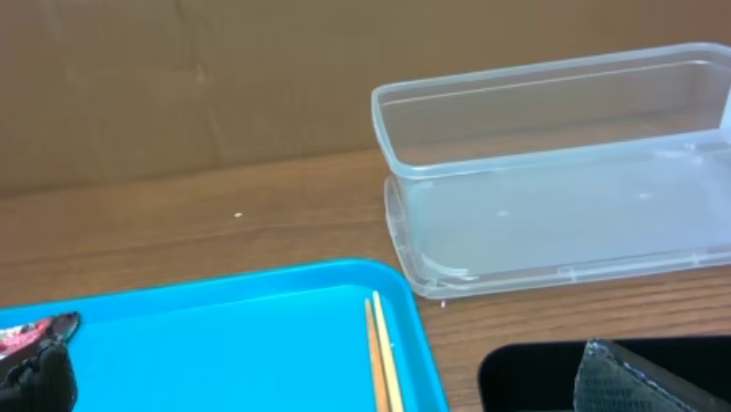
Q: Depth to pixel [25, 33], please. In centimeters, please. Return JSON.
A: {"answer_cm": 53.6}
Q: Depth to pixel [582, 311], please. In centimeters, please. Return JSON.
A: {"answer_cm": 36.3}
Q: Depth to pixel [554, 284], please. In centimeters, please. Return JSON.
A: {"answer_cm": 38.7}
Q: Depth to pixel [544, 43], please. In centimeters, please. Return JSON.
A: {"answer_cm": 58.5}
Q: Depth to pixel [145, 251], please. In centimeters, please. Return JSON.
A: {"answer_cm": 48.5}
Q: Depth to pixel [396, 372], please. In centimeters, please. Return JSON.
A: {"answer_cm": 32.9}
